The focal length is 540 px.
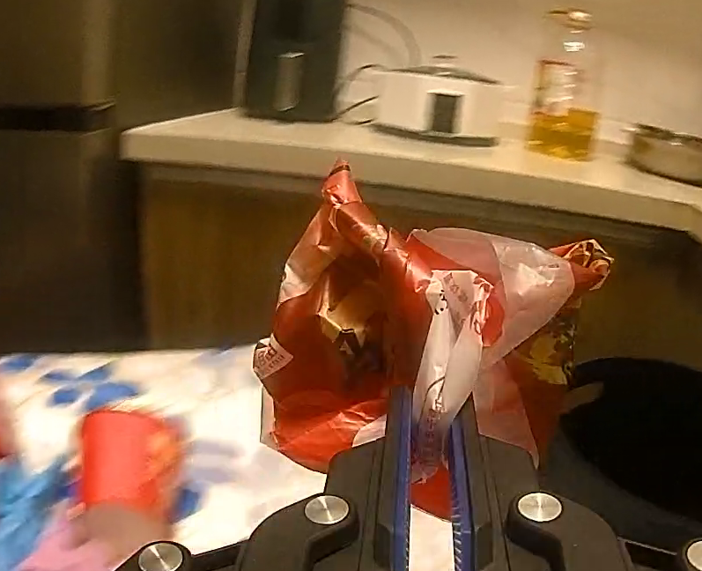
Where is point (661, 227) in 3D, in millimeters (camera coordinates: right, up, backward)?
(518, 96, -804)

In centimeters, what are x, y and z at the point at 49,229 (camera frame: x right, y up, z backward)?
(-51.6, 9.0, -82.1)

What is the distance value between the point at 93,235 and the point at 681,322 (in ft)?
3.27

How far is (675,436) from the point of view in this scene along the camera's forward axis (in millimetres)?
429

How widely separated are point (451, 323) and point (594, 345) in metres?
0.90

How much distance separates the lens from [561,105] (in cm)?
106.3

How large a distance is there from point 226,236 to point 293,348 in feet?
2.69

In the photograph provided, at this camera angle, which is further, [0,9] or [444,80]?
[444,80]

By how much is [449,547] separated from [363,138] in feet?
2.53

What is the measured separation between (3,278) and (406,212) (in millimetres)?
751

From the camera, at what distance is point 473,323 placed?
111 mm

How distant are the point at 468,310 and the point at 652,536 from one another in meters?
0.24

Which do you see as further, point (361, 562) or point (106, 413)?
point (106, 413)

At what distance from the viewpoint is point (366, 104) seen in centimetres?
126.3

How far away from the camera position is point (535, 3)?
1181mm

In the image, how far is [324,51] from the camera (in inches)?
43.92

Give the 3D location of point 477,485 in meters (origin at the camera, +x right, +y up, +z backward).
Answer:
(0.020, -0.033, -0.083)

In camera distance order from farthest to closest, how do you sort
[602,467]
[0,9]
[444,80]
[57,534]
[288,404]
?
[444,80], [0,9], [602,467], [57,534], [288,404]

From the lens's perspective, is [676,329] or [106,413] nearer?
[106,413]

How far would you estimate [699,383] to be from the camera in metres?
0.41

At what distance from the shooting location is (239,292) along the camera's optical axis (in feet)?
3.15

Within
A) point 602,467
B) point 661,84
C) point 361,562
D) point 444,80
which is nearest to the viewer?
point 361,562

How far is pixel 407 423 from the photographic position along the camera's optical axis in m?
0.10
